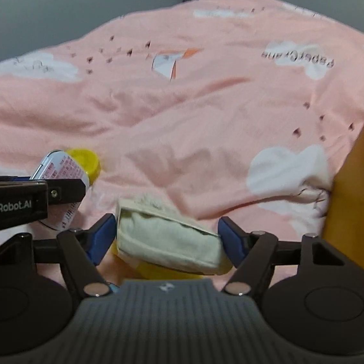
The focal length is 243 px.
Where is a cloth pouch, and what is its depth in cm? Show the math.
Pixel: (168, 242)
Endpoints: (116, 234), (218, 236)
Apparent size = sqrt((218 - 116)^2 + (236 - 234)^2) = 102 px
Actual size: about 5.3 cm
Depth = focal length * actual size / apparent size = 243 * 5.3 / 102 = 12.6 cm
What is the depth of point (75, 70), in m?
0.39
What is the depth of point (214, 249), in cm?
11.5
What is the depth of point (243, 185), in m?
0.25
